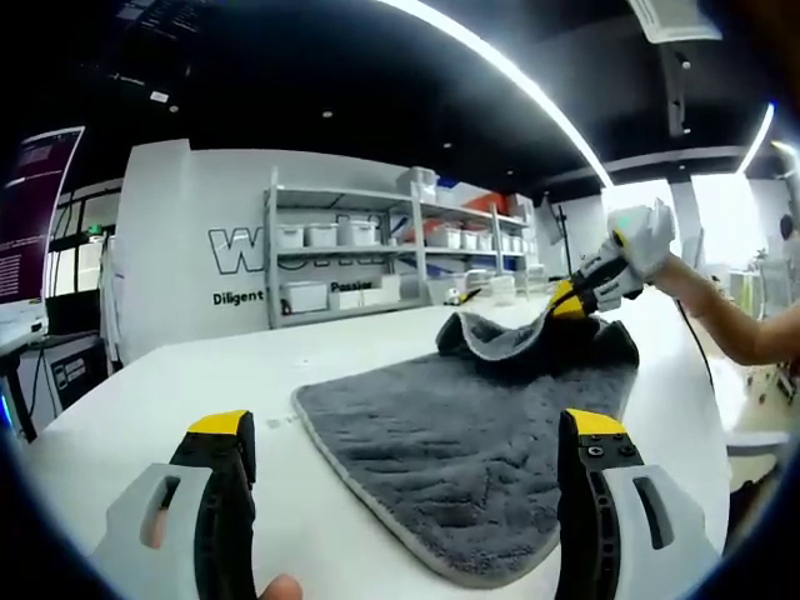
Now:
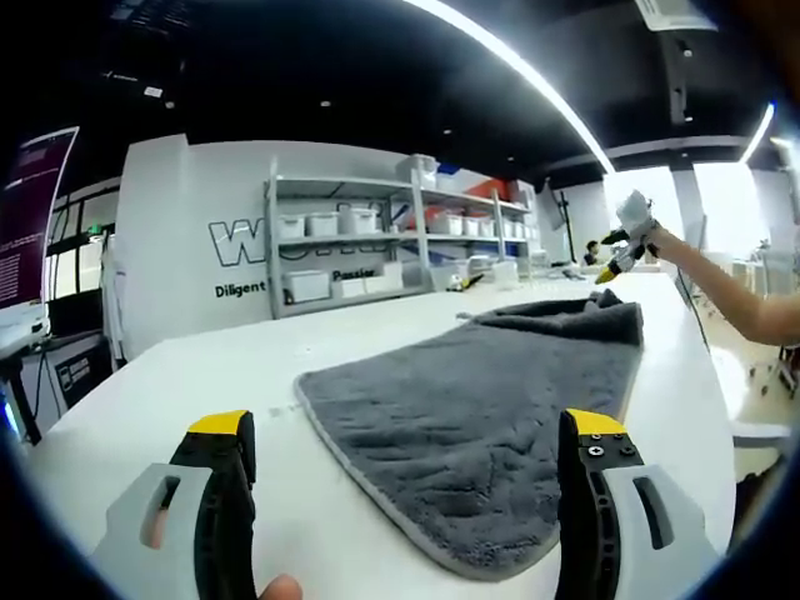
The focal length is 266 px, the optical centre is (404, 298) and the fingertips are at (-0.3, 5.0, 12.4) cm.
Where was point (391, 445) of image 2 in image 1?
[389, 458]
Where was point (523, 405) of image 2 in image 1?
[519, 420]
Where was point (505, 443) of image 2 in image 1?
[501, 457]
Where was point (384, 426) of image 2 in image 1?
[381, 440]
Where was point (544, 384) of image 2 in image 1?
[539, 399]
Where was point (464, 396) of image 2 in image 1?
[461, 410]
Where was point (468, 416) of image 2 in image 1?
[465, 430]
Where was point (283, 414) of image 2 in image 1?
[281, 426]
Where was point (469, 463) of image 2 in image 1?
[465, 476]
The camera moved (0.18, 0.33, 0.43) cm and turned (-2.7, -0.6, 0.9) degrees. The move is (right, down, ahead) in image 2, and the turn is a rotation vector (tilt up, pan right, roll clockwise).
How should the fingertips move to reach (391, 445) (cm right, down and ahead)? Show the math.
In image 1: (389, 458)
Lens distortion: too large to triangulate
Depth by eye ≈ 16.5 cm
Right of the camera ≈ -0.9 cm
Down from the camera ≈ 10.3 cm
Offset = (right, down, depth) - fingertips = (-0.9, 10.3, 16.5) - (-0.3, 5.0, 12.4) = (-0.6, 5.3, 4.1) cm
Between the fingers? no
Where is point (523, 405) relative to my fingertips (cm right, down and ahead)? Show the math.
In image 1: (519, 420)
Lens distortion: too large to triangulate
Depth by eye ≈ 19.1 cm
Right of the camera ≈ 9.8 cm
Down from the camera ≈ 8.9 cm
Offset = (right, down, depth) - fingertips = (9.8, 8.9, 19.1) - (-0.3, 5.0, 12.4) = (10.1, 3.9, 6.7) cm
Between the fingers? no
